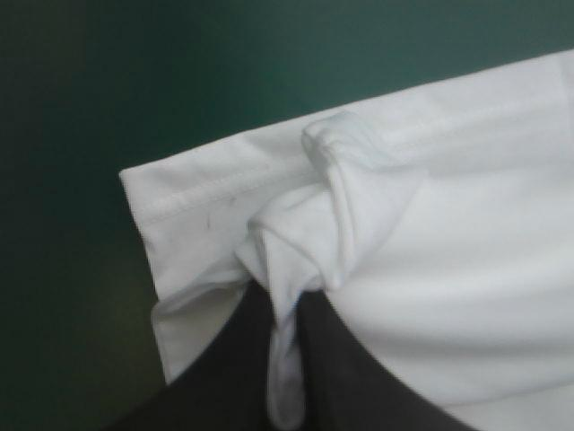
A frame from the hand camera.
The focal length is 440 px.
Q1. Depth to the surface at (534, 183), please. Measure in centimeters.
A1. 16.7 centimeters

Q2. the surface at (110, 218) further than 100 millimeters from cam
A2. yes

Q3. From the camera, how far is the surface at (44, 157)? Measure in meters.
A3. 0.177 meters

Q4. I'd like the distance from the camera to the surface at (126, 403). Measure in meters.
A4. 0.177 meters

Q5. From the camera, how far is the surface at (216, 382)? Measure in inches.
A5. 2.8 inches

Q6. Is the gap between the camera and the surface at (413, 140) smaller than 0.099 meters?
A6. no

